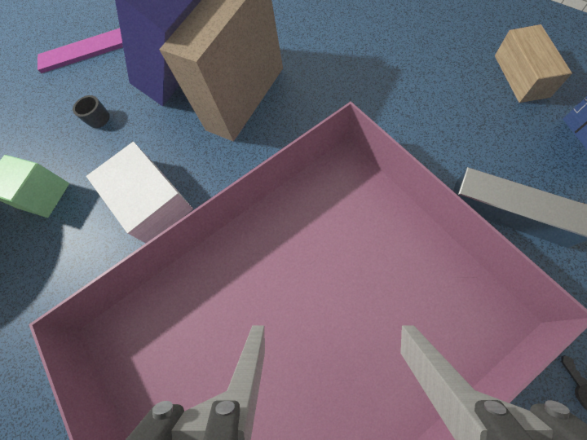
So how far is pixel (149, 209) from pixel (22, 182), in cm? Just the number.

13.2

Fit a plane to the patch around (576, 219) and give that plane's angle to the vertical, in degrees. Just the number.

90

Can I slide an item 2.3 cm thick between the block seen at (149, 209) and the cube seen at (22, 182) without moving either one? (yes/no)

Yes

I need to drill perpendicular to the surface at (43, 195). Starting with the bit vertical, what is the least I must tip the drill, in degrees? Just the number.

90

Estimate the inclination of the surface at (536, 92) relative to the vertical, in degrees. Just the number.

0

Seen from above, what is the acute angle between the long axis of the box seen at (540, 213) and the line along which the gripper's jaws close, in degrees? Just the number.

26

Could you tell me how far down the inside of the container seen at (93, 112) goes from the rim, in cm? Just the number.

1.8

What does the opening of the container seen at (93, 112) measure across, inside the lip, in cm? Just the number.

2.5

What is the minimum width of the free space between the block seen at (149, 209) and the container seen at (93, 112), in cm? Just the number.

8.4

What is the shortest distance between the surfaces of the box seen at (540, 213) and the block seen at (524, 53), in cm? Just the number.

11.1

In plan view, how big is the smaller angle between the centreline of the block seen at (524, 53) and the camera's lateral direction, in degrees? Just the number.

83

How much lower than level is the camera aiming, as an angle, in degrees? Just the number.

67

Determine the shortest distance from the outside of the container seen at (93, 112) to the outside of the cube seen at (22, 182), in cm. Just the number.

7.1

